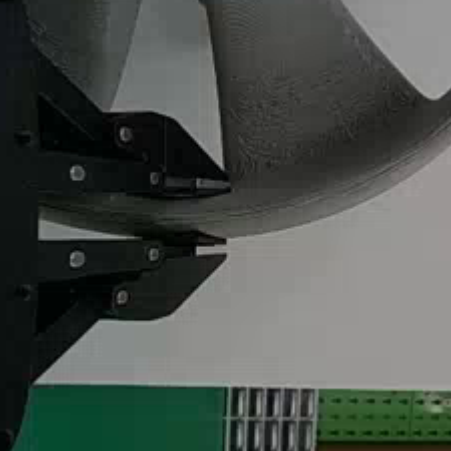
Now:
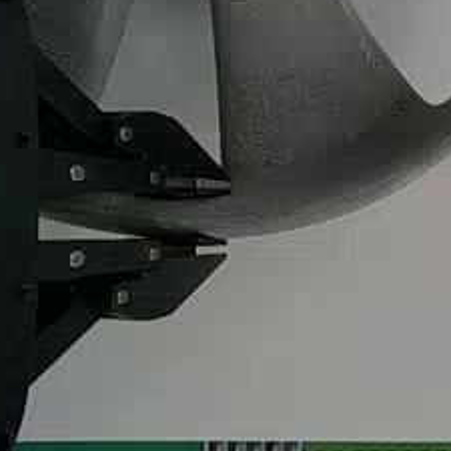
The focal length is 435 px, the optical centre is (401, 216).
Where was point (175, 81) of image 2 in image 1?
[196, 100]
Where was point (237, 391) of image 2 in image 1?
[250, 347]
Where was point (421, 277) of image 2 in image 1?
[397, 254]
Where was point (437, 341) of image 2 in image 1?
[411, 307]
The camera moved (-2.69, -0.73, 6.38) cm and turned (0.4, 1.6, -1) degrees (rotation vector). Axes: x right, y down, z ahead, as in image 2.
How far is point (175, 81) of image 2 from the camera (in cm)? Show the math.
In image 1: (196, 100)
Lens distortion: small
Corrected for the turn = (196, 100) rotated by (-0.4, -1.6, 1) degrees = (183, 98)
Parallax in y = 98 − 81 = 17 px
Pixels from centre = 98 − 216 = -118 px
Depth = (focal length × move down − pixels from centre × move ahead) / parallax = (435 × (-0.73) − (-118) × 6.38) / 17 = (-317.55 − (-752.84)) / 17 = 435.29 / 17 = 25.6 cm
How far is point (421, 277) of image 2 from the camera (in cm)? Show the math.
In image 1: (397, 254)
Lens distortion: small
Corrected for the turn = (397, 254) rotated by (-0.4, -1.6, 1) degrees = (384, 257)
Parallax in x = 384 − 421 = -37 px
Pixels from centre = 384 − 401 = -17 px
Depth = (focal length × move right − pixels from centre × move ahead) / parallax = (435 × (-2.69) − (-17) × 6.38) / (-37) = (-1170.15 − (-108.46)) / (-37) = -1061.69 / (-37) = 28.7 cm
